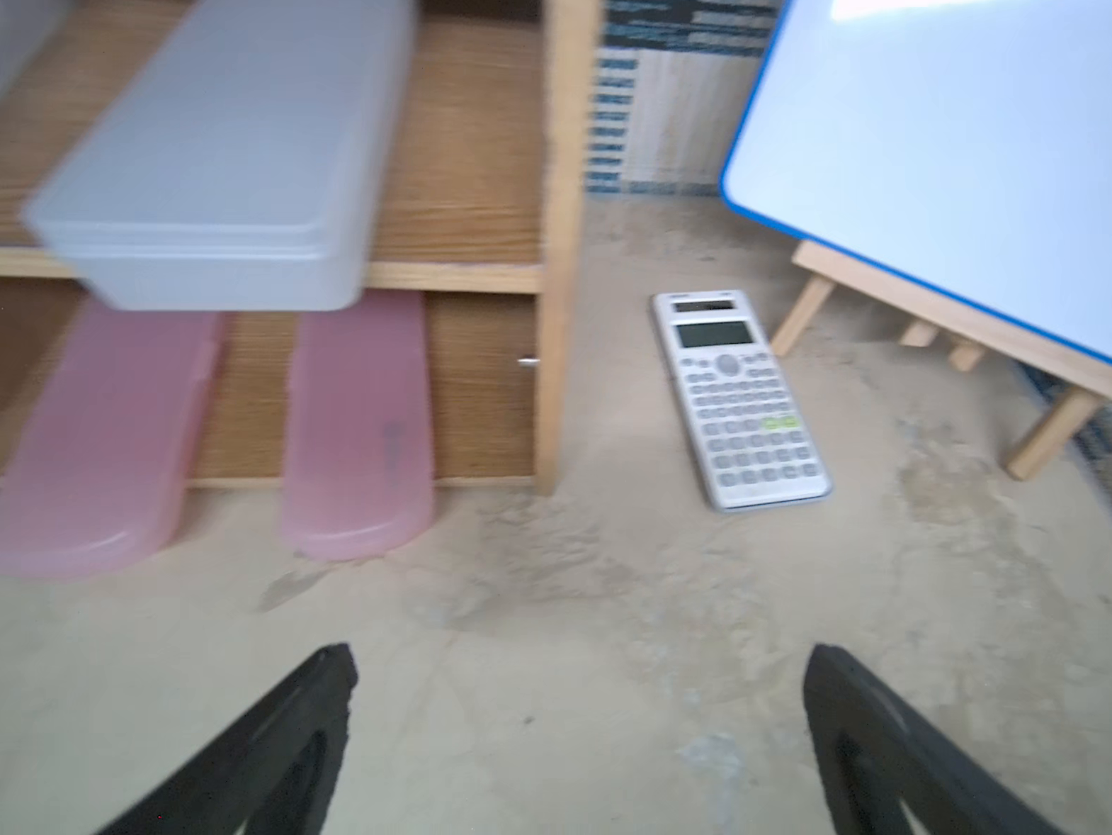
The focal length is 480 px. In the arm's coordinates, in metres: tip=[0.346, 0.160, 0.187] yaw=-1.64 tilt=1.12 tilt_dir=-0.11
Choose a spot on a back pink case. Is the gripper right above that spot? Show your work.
Back pink case: at (85, 508)
Going straight down, the gripper lands at: (551, 753)
Gap right in the picture ~ -0.236 m
Gap up in the picture ~ 0.088 m
Picture right, in the arm's axes = (cos(yaw), sin(yaw)) = (cos(-1.64), sin(-1.64)) = (-0.069, -0.998)
Picture up, in the arm's axes = (-sin(yaw), cos(yaw)) = (0.998, -0.069)
Move = gap right * picture right + gap up * picture up = -0.236 * (-0.069, -0.998) + 0.088 * (0.998, -0.069) = (0.104, 0.229) m
New position = tip + move = (0.346, 0.160) + (0.104, 0.229) = (0.450, 0.389) m
Distance to move = sqrt(0.104**2 + 0.229**2) = 0.252 m
Lined up (within 0.02 m)? 0.252 >= 0.02, so no
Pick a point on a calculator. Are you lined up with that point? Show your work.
Calculator: at (760, 464)
Going straight down, the gripper lands at: (551, 753)
Gap right in the picture ~ 0.129 m
Gap up in the picture ~ 0.146 m
Picture right, in the arm's axes = (cos(yaw), sin(yaw)) = (cos(-1.64), sin(-1.64)) = (-0.069, -0.998)
Picture up, in the arm's axes = (-sin(yaw), cos(yaw)) = (0.998, -0.069)
Move = gap right * picture right + gap up * picture up = 0.129 * (-0.069, -0.998) + 0.146 * (0.998, -0.069) = (0.137, -0.139) m
New position = tip + move = (0.346, 0.160) + (0.137, -0.139) = (0.483, 0.021) m
Distance to move = sqrt(0.137**2 + (-0.139)**2) = 0.195 m
Lined up (within 0.02 m)? 0.195 >= 0.02, so no
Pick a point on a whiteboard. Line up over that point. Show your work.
Whiteboard: at (1015, 145)
Going straight down, the gripper lands at: (551, 753)
Gap right in the picture ~ 0.238 m
Gap up in the picture ~ 0.250 m
Picture right, in the arm's axes = (cos(yaw), sin(yaw)) = (cos(-1.64), sin(-1.64)) = (-0.069, -0.998)
Picture up, in the arm's axes = (-sin(yaw), cos(yaw)) = (0.998, -0.069)
Move = gap right * picture right + gap up * picture up = 0.238 * (-0.069, -0.998) + 0.250 * (0.998, -0.069) = (0.233, -0.255) m
New position = tip + move = (0.346, 0.160) + (0.233, -0.255) = (0.579, -0.095) m
Distance to move = sqrt(0.233**2 + (-0.255)**2) = 0.345 m
Lined up already (within 0.02 m)? 0.345 >= 0.02, so no
